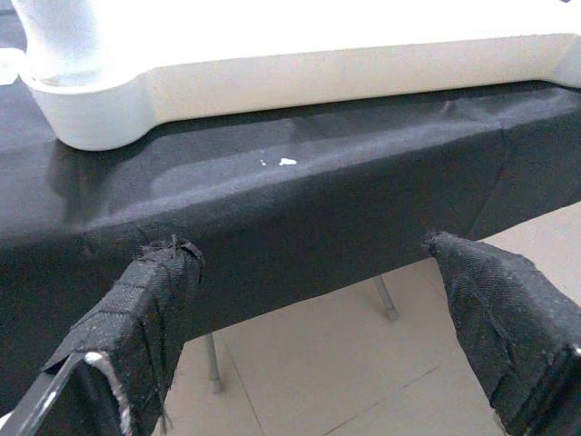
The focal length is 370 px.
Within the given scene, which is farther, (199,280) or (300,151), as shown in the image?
(300,151)

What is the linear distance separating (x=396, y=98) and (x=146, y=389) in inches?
9.18

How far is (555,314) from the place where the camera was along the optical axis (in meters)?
0.064

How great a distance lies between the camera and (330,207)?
205 millimetres

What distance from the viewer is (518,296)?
0.230ft

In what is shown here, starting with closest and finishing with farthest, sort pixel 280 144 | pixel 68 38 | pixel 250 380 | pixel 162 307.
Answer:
1. pixel 162 307
2. pixel 68 38
3. pixel 280 144
4. pixel 250 380

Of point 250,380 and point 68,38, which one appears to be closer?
point 68,38

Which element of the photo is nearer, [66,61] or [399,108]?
[66,61]

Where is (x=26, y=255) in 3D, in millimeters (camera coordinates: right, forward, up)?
(-109, 150, -14)

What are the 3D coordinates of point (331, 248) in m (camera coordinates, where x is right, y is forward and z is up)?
(0.025, 0.226, -0.017)

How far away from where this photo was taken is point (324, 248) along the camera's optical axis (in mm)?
223

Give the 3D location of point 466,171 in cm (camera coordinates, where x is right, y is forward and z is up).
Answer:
(11.4, 23.8, 3.2)

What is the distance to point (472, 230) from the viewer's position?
0.282m

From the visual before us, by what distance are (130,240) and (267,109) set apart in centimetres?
11.2

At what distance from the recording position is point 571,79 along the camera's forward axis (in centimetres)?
27.3

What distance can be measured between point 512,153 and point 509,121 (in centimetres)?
2.3

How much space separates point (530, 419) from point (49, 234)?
171 millimetres

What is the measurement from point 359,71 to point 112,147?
0.148 meters

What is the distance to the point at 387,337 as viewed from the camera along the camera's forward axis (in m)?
0.861

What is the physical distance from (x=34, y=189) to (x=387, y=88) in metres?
0.206

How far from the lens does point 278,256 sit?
8.28 inches

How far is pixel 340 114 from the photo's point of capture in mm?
229

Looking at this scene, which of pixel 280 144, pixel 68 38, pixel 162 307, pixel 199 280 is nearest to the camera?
pixel 162 307
